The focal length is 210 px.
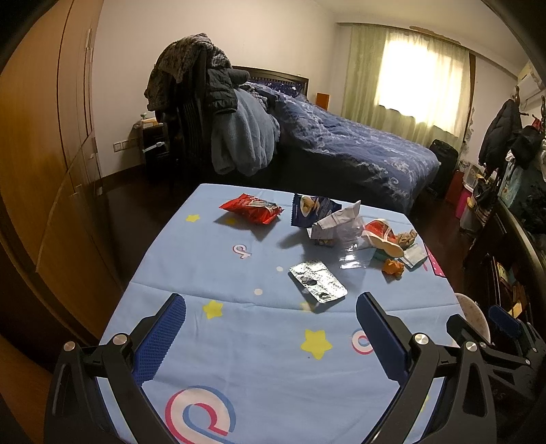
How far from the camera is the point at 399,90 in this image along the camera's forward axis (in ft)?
7.026

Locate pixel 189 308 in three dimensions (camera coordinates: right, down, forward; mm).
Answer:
(-102, 93, 240)

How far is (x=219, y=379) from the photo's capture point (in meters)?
0.176

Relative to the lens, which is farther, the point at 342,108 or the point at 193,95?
the point at 342,108

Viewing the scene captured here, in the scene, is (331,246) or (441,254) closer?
(331,246)

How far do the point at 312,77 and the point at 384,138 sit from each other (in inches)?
81.29

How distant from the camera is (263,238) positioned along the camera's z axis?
0.364 meters

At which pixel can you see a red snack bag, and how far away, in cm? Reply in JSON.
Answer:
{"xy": [252, 207], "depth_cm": 37.4}

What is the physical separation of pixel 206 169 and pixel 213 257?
64.5 centimetres

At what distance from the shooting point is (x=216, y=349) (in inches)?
8.02

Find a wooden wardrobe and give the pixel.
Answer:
[45, 137]

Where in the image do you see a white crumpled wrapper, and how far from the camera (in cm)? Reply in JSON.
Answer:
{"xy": [337, 223], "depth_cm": 31.6}

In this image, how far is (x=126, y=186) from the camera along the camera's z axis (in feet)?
5.169

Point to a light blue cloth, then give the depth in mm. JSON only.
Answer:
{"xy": [238, 341], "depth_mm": 216}

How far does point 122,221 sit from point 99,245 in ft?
2.589

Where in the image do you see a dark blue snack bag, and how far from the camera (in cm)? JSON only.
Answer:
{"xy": [311, 208], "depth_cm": 35.5}

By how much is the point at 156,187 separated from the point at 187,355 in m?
1.721

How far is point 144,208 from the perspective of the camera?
132.8cm

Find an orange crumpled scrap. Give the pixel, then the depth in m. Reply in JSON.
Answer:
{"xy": [392, 266], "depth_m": 0.309}

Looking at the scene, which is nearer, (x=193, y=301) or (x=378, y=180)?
(x=193, y=301)

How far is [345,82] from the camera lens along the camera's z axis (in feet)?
8.916

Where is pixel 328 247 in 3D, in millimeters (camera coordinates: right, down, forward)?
(106, 22, 362)

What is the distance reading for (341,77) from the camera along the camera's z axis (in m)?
2.702
